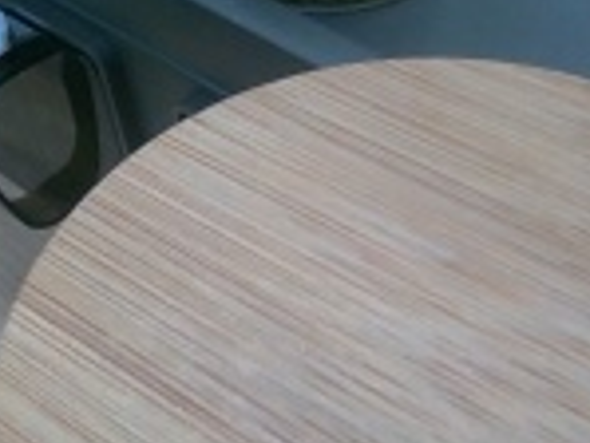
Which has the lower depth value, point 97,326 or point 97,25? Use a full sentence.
Of point 97,326 and point 97,25, nearest the camera position is point 97,326.
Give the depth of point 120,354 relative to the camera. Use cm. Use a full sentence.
From the lens, point 120,354 is about 7.1 cm away.
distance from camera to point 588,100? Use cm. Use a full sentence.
The camera is separated from point 588,100 by 8.3 cm.
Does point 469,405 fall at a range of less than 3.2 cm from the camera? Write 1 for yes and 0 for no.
0
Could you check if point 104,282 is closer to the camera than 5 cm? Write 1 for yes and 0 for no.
0
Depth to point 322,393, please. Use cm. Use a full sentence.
The distance between the lens and point 322,393 is 6.7 cm.
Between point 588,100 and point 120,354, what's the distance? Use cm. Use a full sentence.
The actual distance between point 588,100 and point 120,354 is close to 5.0 cm.
